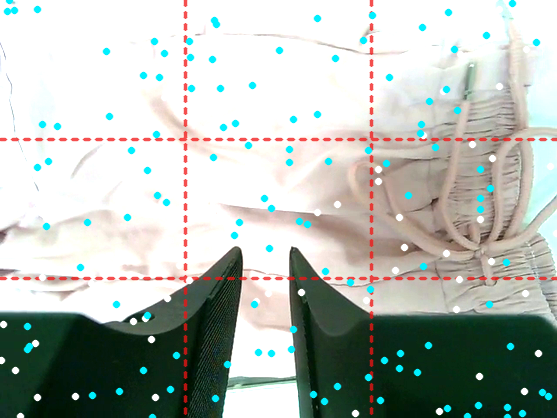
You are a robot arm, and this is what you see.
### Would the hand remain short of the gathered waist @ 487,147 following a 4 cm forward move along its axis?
Yes.

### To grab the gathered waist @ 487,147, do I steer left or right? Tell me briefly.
Measured against the claw, the gathered waist @ 487,147 lies right.

